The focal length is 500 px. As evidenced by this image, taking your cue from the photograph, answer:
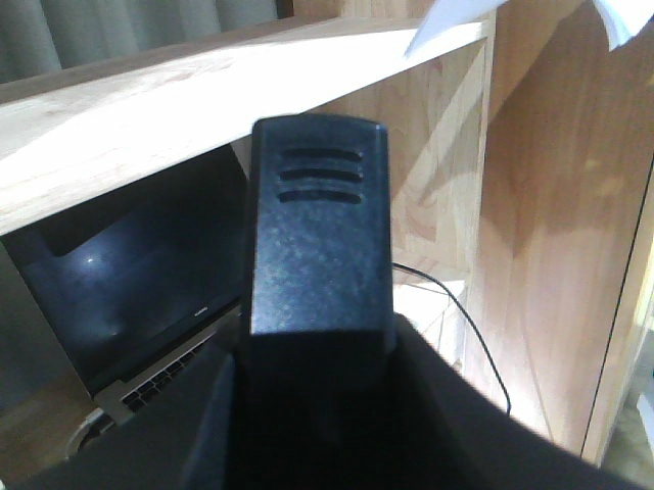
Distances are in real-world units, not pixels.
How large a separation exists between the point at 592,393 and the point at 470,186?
52.8 cm

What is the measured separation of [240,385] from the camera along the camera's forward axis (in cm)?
9.1

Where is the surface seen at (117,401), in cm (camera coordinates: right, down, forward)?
(-20.7, 18.9, 55.1)

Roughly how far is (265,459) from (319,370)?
0.027 meters

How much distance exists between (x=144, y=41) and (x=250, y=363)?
25.24 inches

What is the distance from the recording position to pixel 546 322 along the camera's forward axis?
88.2cm

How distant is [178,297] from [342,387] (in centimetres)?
57.0

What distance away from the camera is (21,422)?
22.22 inches

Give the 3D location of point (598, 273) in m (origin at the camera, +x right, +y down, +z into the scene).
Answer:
(0.442, 0.072, 0.780)

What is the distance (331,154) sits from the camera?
0.105 metres

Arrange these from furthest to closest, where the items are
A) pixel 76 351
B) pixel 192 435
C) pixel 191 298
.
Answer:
pixel 191 298, pixel 76 351, pixel 192 435

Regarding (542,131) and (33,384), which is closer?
(33,384)

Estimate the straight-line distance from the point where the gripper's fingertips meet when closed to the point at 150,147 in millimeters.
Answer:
212

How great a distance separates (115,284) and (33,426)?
173 millimetres

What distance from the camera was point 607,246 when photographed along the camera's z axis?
75.1 centimetres

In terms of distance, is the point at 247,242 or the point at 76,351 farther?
the point at 76,351

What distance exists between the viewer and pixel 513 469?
0.062m

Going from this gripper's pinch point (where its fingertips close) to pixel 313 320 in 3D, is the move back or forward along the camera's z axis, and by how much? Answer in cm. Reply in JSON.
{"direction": "back", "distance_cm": 2.5}

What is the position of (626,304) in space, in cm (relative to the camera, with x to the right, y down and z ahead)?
(48.2, 12.0, 77.3)

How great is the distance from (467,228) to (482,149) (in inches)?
4.12

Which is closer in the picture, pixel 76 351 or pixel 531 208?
pixel 76 351

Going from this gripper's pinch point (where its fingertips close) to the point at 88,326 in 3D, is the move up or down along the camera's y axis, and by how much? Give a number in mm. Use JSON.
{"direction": "down", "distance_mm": 80}

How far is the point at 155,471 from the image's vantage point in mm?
63

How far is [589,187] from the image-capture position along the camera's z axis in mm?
731

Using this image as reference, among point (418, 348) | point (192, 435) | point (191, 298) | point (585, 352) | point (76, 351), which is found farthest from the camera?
point (585, 352)

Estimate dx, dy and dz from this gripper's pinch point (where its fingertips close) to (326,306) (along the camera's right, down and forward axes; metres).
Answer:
(0.003, -0.015, -0.024)

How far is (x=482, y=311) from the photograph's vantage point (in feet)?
3.145
